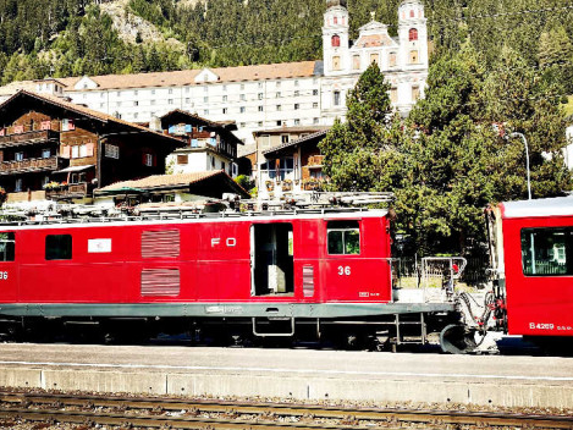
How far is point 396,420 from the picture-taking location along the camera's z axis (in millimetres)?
9258

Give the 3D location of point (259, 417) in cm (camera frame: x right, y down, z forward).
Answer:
(-47, 350, 965)

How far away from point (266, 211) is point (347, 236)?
2358 millimetres

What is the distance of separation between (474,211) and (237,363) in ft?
66.8

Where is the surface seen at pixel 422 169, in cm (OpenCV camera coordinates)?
(752, -257, 3102)

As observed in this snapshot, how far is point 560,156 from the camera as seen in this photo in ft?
141

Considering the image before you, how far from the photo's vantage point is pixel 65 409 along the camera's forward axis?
32.8ft

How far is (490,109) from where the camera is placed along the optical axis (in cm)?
4713

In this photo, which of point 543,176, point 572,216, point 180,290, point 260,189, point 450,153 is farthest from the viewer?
point 260,189

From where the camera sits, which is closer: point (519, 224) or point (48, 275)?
point (519, 224)

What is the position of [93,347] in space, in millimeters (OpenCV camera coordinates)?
(-5796, 3972, 16398)

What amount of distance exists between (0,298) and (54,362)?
5.28m

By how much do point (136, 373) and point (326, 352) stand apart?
5.65 metres

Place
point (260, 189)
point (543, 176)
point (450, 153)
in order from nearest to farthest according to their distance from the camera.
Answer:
point (450, 153) → point (543, 176) → point (260, 189)

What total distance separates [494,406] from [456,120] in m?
24.2

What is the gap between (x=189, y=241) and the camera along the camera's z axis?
53.0ft

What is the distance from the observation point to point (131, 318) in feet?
53.7

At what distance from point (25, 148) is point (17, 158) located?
116cm

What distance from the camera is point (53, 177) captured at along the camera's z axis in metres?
47.2

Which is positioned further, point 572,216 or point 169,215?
point 169,215

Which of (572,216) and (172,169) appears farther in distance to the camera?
(172,169)

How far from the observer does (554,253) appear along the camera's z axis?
13529mm

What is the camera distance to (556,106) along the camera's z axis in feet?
149
